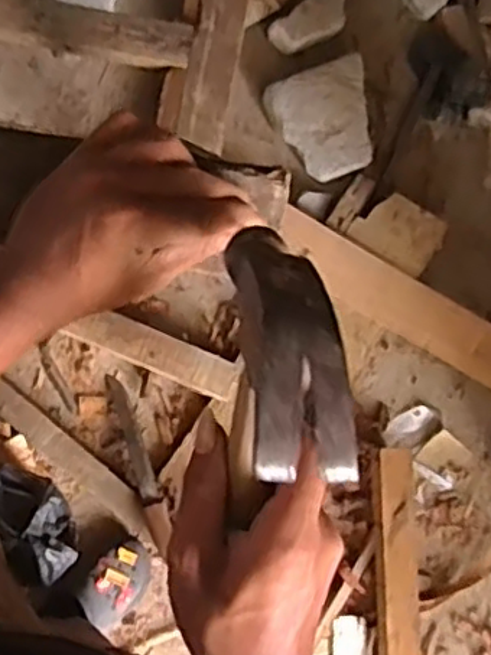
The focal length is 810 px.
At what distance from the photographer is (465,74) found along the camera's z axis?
156.4 cm

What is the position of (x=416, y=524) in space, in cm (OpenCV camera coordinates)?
(27.6, 32.8, 143.3)

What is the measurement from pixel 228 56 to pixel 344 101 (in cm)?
56.1

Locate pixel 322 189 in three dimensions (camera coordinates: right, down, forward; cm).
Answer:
(13.2, -25.3, 150.7)

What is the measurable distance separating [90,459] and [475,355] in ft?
2.231

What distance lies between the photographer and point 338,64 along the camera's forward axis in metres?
1.511

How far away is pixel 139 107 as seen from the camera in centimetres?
151.1

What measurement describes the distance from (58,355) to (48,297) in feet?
3.346

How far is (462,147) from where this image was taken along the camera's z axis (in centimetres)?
154.5

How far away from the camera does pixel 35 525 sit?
47.12 inches

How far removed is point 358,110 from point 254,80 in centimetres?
19.6

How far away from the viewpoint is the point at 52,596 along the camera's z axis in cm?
127.4

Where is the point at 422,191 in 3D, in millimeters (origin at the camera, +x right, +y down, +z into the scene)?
(308, -249, 1522)

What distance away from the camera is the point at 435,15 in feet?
5.131

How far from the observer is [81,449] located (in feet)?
4.397

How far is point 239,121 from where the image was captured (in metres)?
1.528

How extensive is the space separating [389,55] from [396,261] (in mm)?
400
